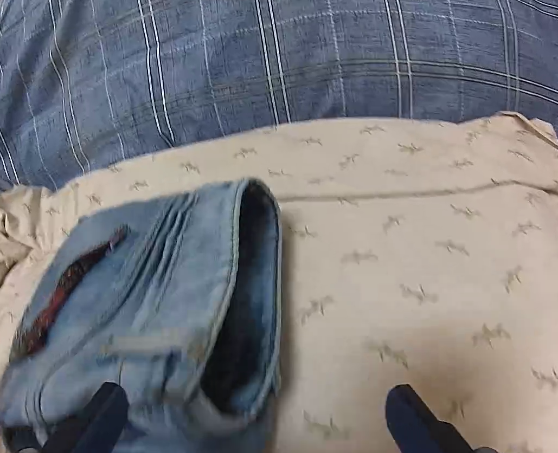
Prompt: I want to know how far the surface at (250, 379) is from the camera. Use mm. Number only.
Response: 177

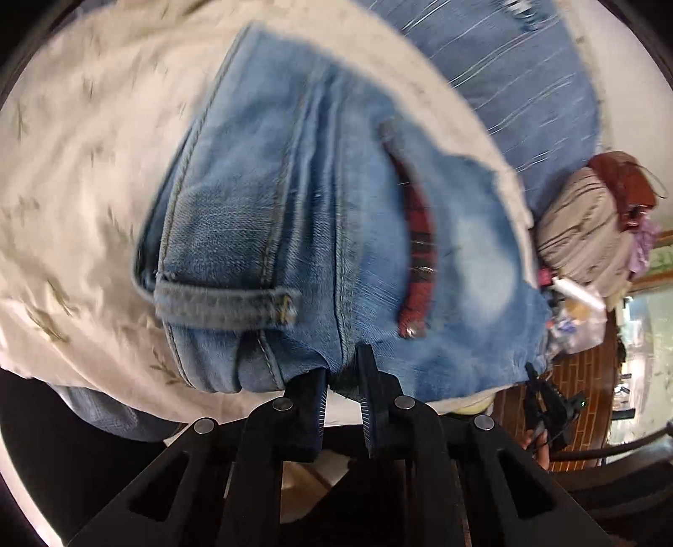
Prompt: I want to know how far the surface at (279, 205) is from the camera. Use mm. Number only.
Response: 107

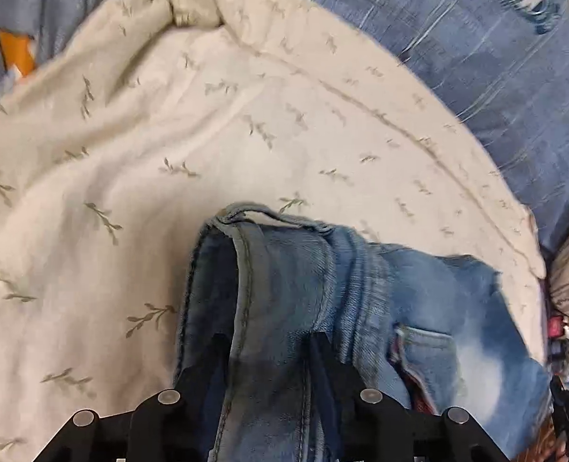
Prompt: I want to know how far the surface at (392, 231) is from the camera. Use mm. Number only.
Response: 218

